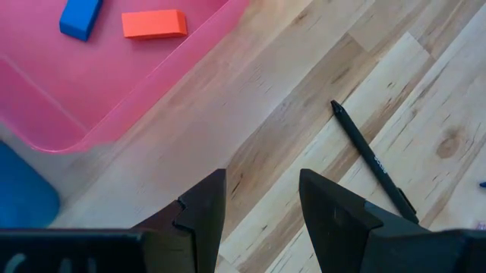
> To crop this photo so the orange eraser at column 159, row 23 is cut out but the blue eraser at column 70, row 22 stays in, which side should be trimmed: right or left?
Right
> When listing objects in order starting from the image's left edge, does the orange eraser at column 159, row 23 come before or after the gripper?
Before
